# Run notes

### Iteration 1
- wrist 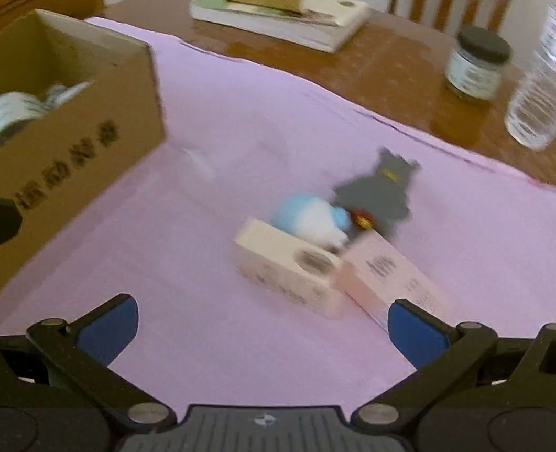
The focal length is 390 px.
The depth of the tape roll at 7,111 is 10.6 inches.
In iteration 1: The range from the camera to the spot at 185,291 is 10.9 inches.

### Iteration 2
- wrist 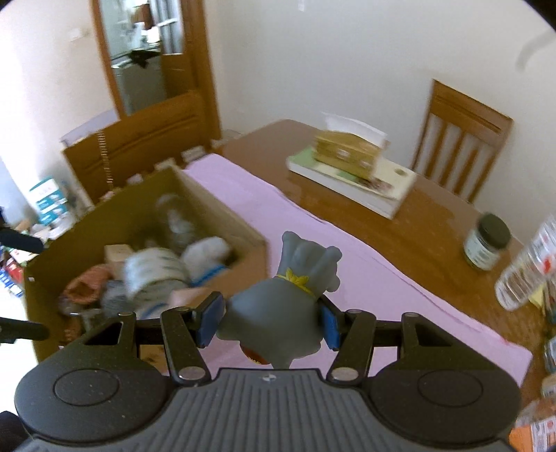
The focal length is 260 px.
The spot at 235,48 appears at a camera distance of 58.8 inches.
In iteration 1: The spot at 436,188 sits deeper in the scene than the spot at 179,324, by 3.1 inches.
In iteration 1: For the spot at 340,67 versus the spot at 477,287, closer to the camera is the spot at 477,287.
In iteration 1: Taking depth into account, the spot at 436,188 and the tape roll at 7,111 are 15.4 inches apart.
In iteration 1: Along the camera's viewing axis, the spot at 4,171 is 8.7 inches out.
